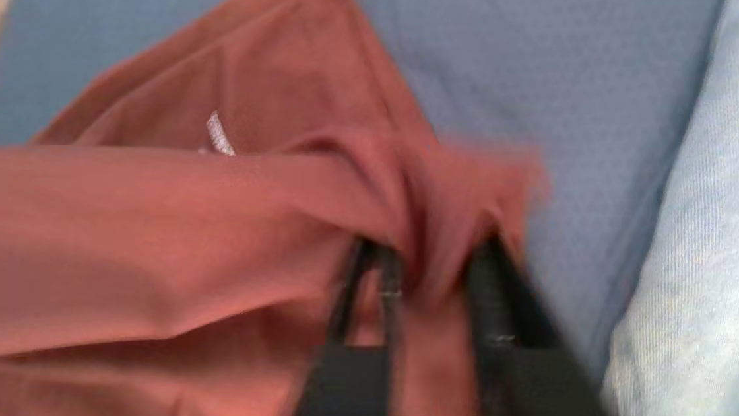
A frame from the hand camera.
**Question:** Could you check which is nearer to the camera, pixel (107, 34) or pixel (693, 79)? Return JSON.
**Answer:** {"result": "pixel (693, 79)"}

